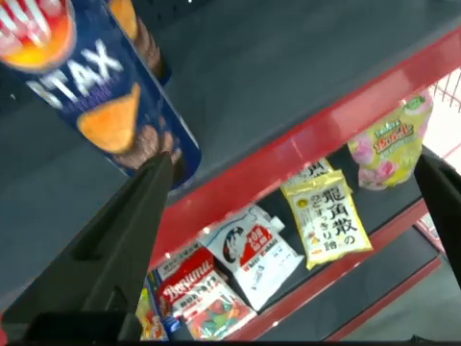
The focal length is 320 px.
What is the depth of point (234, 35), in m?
0.394
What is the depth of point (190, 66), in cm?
37.7
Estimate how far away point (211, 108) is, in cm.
32.1
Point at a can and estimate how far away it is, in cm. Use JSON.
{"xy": [58, 39], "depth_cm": 16.4}
